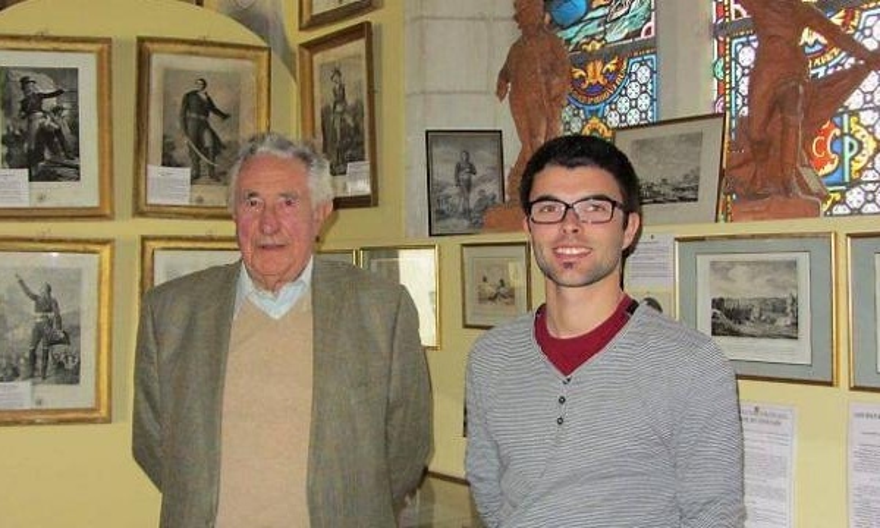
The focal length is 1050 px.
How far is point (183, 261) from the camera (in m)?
3.430
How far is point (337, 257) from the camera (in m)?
3.928
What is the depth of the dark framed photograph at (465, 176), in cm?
367.0
